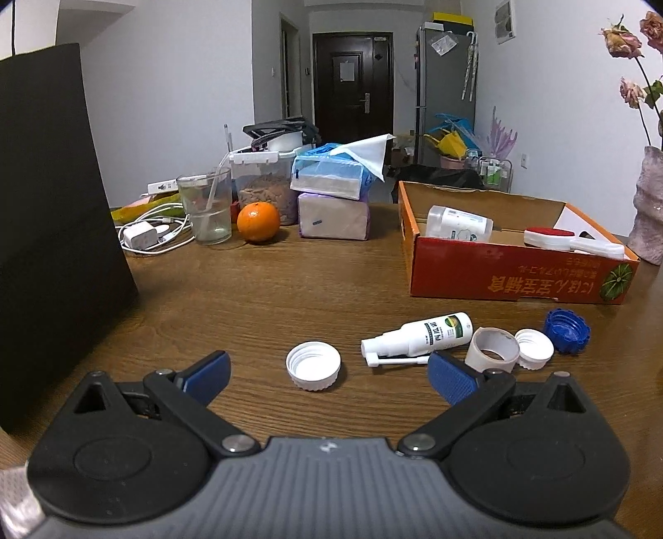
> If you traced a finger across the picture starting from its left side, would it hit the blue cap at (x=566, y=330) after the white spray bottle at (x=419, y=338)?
yes
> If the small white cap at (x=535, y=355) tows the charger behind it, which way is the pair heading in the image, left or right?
right
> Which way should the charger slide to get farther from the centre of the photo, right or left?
left
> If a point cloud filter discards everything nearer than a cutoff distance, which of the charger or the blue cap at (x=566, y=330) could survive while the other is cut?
the charger
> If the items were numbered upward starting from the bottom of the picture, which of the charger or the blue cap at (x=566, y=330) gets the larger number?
the charger
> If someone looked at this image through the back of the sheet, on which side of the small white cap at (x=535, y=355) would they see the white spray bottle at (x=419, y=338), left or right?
right
